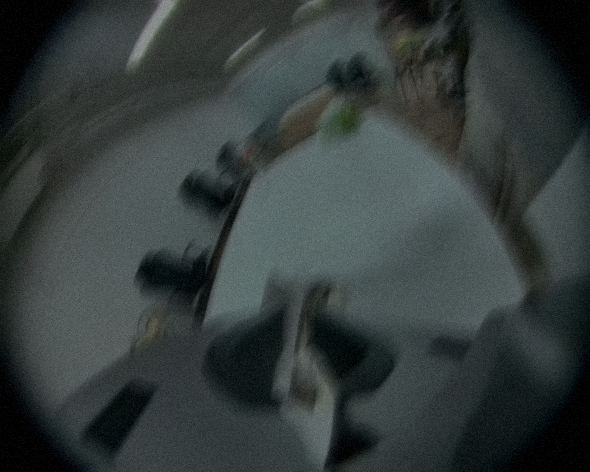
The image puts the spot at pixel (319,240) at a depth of 24.1 cm.
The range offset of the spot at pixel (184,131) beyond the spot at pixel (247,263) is 173.3 cm.
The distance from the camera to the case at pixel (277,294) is 16.7 cm.
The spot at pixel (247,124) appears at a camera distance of 396.5 cm.
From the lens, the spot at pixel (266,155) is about 351.7 cm away.
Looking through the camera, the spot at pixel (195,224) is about 208.4 cm away.
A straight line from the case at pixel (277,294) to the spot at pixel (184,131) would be 381.9 cm long.
